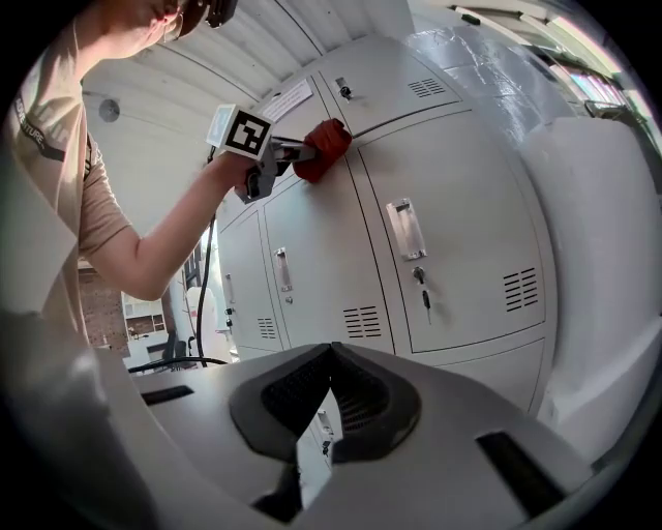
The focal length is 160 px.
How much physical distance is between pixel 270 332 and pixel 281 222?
1.012ft

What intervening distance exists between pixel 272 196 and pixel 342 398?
451 millimetres

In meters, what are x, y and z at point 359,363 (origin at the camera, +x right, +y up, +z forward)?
(0.015, -0.055, 0.077)

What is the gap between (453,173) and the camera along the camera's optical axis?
0.205 metres

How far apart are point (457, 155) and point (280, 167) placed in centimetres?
33.3

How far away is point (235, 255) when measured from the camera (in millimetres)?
485

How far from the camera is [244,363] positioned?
0.071m

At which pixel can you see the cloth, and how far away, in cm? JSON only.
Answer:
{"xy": [323, 146], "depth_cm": 25.5}

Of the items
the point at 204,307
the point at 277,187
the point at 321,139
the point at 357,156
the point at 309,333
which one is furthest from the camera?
the point at 204,307

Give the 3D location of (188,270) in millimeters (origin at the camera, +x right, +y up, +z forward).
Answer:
(-2995, -122, 2605)

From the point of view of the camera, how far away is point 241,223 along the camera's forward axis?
46.8 cm

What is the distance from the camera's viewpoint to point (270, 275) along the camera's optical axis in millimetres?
402

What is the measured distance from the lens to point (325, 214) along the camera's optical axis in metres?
0.321

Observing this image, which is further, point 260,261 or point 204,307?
point 204,307

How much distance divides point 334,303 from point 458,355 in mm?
253

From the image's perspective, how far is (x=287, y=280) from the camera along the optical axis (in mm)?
374

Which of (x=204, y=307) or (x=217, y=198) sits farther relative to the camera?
(x=204, y=307)

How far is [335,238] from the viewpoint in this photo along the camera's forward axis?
31.1 centimetres
